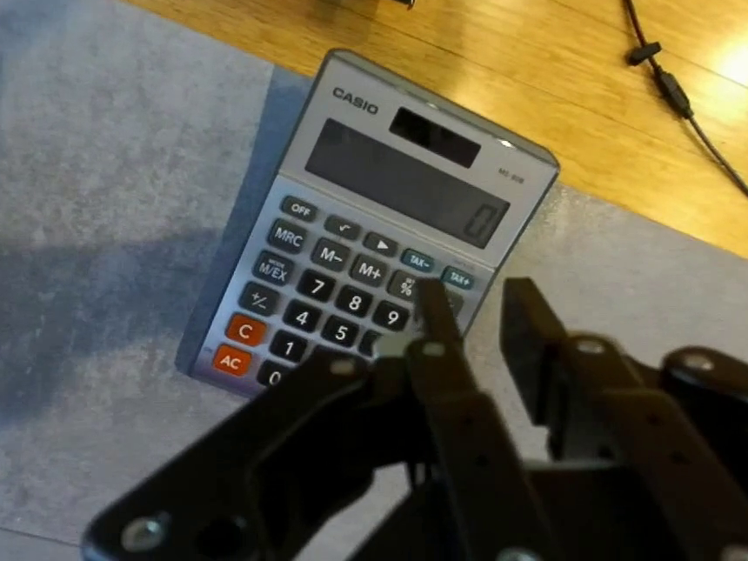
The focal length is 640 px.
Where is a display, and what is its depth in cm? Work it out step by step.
Pixel: (353, 159)
Edge pixels: (316, 143), (496, 228)
Size in the image = √((496 - 316)² + (228 - 143)²) = 199 px
Real size ≈ 8.3 cm
Depth = focal length × real size / size in the image = 640 × 8.3 / 199 = 26.7 cm
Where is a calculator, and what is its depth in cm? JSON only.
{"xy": [411, 185], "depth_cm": 25.8}
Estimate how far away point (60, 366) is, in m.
0.265
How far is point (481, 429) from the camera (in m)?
0.095
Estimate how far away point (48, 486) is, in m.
0.273
